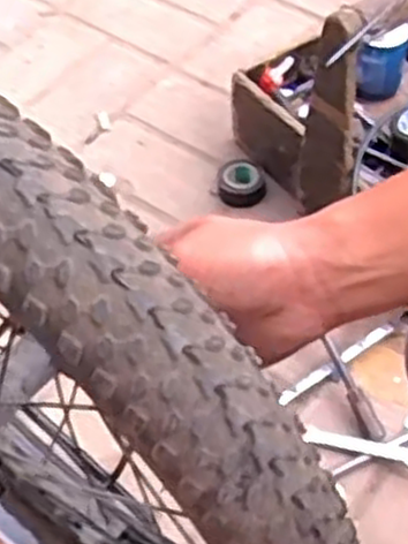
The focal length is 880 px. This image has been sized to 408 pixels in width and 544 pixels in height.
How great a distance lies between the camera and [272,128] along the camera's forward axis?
942 millimetres

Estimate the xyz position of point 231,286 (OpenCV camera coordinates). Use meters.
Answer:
(0.013, 0.007, 0.419)

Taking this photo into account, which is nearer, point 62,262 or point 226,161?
point 62,262

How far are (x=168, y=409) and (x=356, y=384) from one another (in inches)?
23.37

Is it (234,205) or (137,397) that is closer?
(137,397)

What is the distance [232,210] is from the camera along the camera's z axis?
0.965 meters

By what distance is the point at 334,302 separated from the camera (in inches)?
16.77

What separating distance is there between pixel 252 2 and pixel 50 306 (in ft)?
3.263

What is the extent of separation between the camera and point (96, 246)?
0.839ft

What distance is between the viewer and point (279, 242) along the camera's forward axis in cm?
41.8

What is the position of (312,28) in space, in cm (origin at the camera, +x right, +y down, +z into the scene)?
(14.6, -32.6, 115.2)

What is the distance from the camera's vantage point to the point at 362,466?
783mm

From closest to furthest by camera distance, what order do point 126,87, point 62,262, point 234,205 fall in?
point 62,262
point 234,205
point 126,87

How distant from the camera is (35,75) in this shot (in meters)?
1.100

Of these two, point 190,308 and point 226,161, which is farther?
point 226,161

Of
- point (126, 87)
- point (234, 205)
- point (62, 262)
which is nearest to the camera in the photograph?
point (62, 262)

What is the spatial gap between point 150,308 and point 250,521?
0.075 meters

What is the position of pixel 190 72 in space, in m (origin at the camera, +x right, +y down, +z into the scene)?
(-0.016, -0.255, 1.109)

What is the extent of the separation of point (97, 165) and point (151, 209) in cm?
9.7

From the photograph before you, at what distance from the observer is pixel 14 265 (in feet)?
0.839

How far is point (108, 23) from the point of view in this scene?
1.165 m

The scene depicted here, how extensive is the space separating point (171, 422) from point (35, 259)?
6.1 cm

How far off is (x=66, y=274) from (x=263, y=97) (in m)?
0.723
